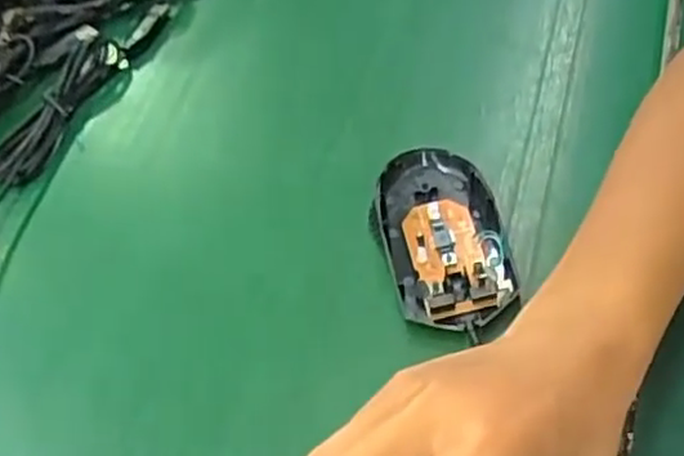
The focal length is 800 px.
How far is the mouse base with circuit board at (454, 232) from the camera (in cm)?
41.7
